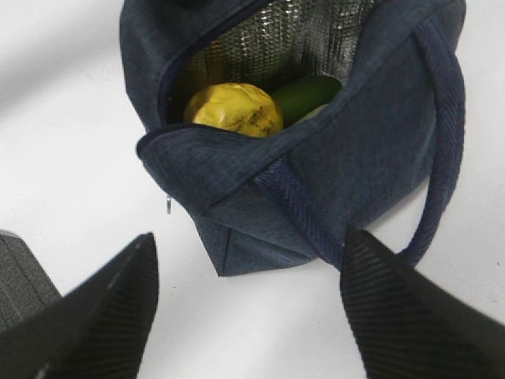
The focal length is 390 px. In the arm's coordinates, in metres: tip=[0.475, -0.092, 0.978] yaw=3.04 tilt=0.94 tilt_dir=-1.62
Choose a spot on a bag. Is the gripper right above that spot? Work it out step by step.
Bag: pixel (316, 181)
Where the gripper would land: (266, 339)
Offset right in the image ~ 0.030 m
Offset up in the image ~ 0.054 m
Image right, in the arm's axes = (cos(yaw), sin(yaw)) = (cos(3.04), sin(3.04)) = (-0.995, 0.101)
Image up, in the arm's axes = (-sin(yaw), cos(yaw)) = (-0.101, -0.995)
Move = offset right * image right + offset up * image up = 0.030 * (-0.995, 0.101) + 0.054 * (-0.101, -0.995) = (-0.035, -0.051) m
Target = tip + move = (0.475, -0.092) + (-0.035, -0.051) = (0.440, -0.143) m
Distance to move = sqrt((-0.035)**2 + (-0.051)**2) = 0.062 m
Lined up (within 0.02 m)? 0.062 >= 0.02, so no
